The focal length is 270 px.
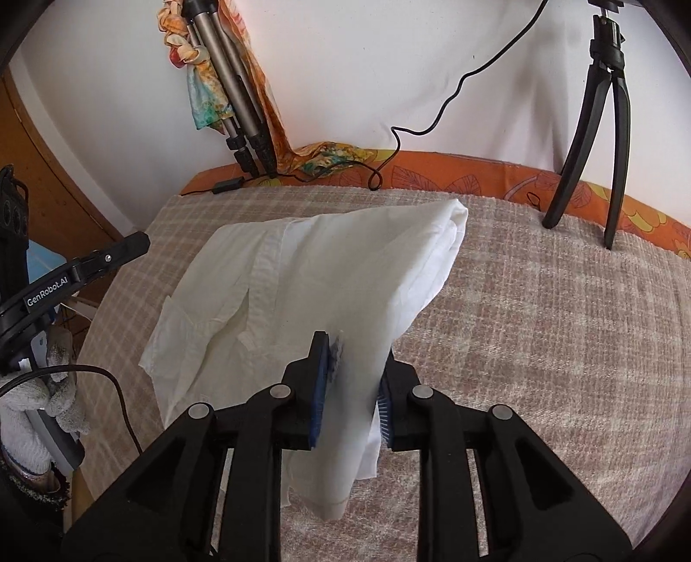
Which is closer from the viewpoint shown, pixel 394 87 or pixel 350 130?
pixel 394 87

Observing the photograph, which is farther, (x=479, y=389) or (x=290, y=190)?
(x=290, y=190)

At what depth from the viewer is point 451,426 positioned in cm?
6.1

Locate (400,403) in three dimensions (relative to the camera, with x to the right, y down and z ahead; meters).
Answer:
(0.017, 0.040, 0.074)

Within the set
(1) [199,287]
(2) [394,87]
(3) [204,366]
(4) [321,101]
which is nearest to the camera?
(3) [204,366]

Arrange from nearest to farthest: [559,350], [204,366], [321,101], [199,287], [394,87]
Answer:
[559,350] < [204,366] < [199,287] < [394,87] < [321,101]

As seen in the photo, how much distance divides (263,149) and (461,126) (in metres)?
0.26

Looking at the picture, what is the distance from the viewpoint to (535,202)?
0.708 ft

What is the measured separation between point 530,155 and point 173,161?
72.3 centimetres

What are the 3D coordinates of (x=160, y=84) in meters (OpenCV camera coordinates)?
(-0.349, -0.353, 0.309)

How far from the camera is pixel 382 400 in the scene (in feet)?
0.26

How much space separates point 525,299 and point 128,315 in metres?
0.48

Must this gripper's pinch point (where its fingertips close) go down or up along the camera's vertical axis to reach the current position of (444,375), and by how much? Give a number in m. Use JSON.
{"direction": "down", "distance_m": 0.031}

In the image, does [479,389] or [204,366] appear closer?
[479,389]

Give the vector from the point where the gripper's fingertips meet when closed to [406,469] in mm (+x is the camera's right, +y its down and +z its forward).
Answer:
(36, 85, 0)

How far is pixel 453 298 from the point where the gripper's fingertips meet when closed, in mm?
99

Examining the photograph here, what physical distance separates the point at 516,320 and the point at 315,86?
328mm

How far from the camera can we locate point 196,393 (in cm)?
16.9

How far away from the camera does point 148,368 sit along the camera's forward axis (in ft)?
0.62

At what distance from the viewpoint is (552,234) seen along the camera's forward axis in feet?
0.61

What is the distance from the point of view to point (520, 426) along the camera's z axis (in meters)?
0.06

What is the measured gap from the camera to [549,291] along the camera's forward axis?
16.4 centimetres

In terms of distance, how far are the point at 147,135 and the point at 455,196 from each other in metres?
0.70

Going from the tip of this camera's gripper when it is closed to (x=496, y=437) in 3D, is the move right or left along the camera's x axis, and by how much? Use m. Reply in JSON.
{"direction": "right", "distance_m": 0.039}

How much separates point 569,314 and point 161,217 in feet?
2.11

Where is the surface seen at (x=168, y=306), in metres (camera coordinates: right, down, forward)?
(-0.167, 0.031, 0.209)

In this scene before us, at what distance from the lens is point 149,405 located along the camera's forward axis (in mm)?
201
